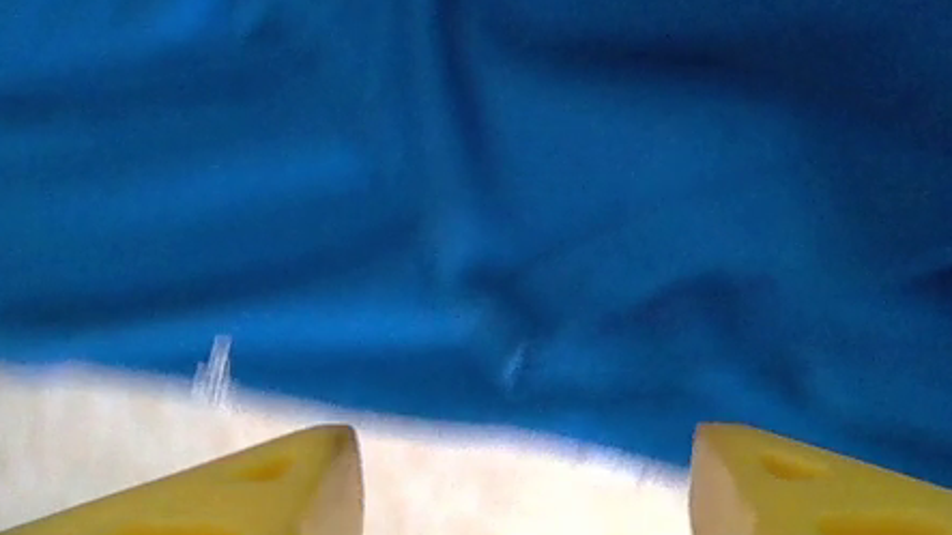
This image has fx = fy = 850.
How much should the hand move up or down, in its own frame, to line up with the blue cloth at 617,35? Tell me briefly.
1.3 centimetres up in the tool frame.
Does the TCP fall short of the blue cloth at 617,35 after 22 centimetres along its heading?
no
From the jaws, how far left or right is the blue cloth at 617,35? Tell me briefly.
2.1 centimetres right or so.
